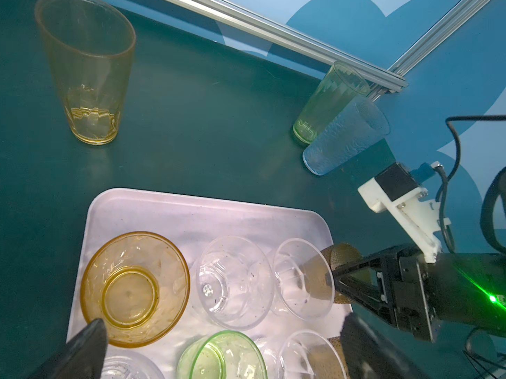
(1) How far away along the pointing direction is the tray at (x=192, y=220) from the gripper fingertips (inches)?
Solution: ~8.2 inches
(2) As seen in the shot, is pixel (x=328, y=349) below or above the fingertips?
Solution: below
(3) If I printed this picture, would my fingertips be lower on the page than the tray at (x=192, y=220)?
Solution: yes
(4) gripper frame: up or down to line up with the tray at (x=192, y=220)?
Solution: down
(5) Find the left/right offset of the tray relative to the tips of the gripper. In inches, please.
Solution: left: 1.6 inches
